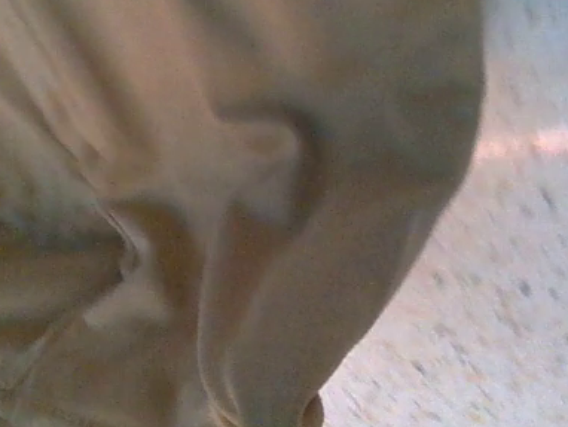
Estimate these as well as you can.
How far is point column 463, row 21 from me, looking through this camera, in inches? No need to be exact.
5 inches.
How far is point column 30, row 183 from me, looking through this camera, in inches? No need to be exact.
8 inches.
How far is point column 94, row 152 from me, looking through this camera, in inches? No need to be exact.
7 inches.
